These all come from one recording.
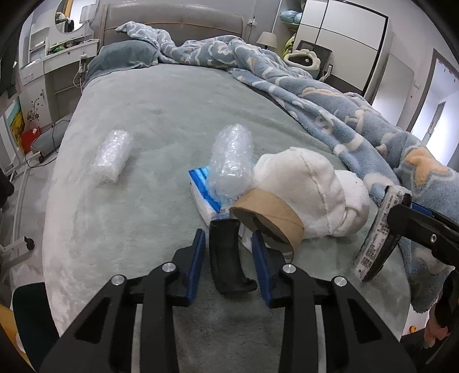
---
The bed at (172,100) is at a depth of 308 mm.
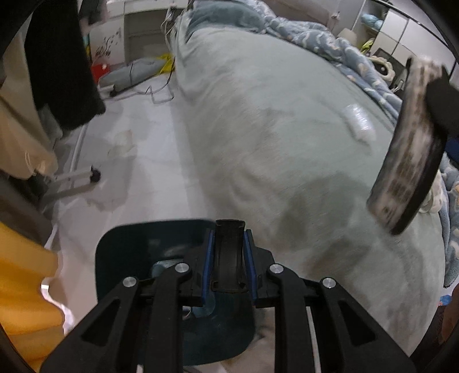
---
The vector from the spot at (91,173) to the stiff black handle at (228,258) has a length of 619 mm.
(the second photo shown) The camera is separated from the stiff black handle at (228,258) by 108 mm.
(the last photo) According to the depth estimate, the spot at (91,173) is 482 mm from the camera.
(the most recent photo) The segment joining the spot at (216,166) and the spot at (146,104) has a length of 756 mm.
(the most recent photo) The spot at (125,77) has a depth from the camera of 796 mm.
